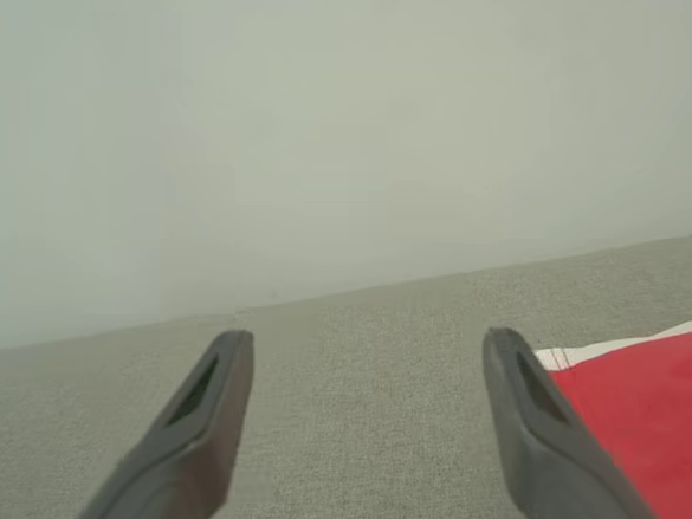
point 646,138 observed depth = 21.5 in.
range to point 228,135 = 23.1 in.
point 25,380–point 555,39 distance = 20.5 in.
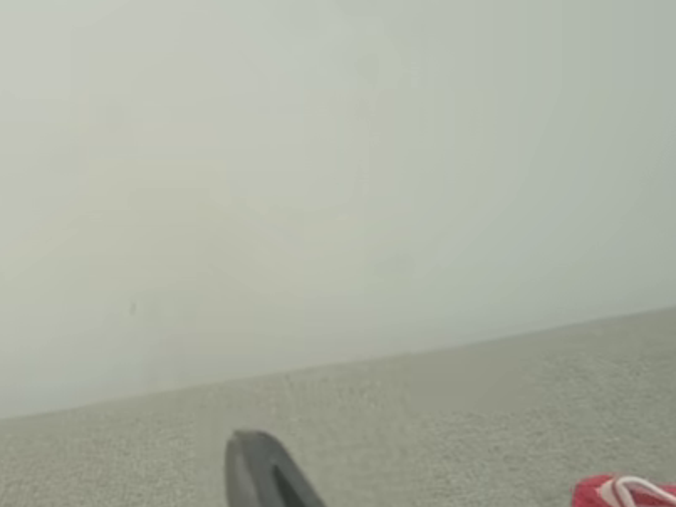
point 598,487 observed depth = 11.4 in.
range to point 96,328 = 23.7 in.
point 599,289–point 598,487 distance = 14.9 in.
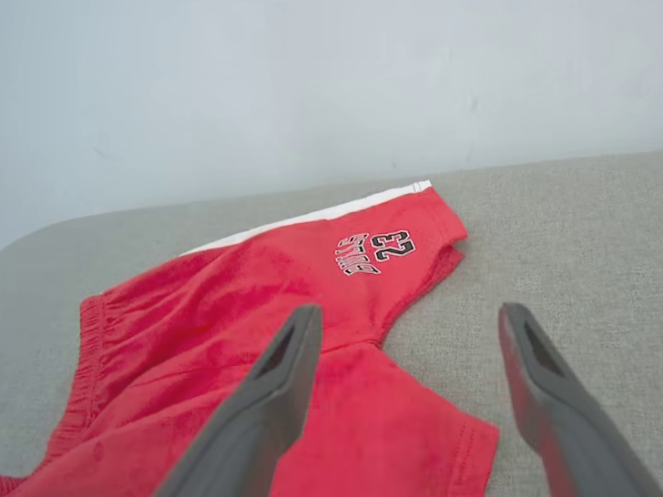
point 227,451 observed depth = 2.9 in.
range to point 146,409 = 11.3 in.
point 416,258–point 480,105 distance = 11.5 in.
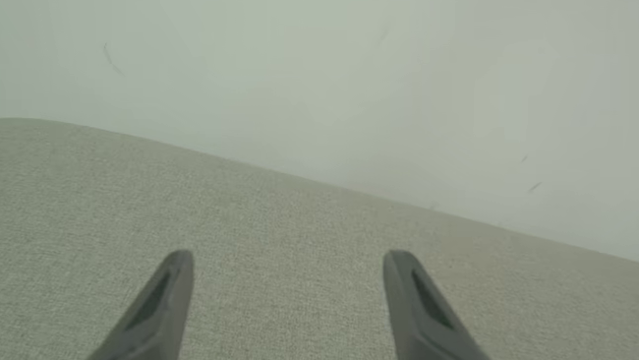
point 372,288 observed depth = 12.8 in.
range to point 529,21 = 22.4 in.
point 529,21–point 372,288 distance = 16.0 in.
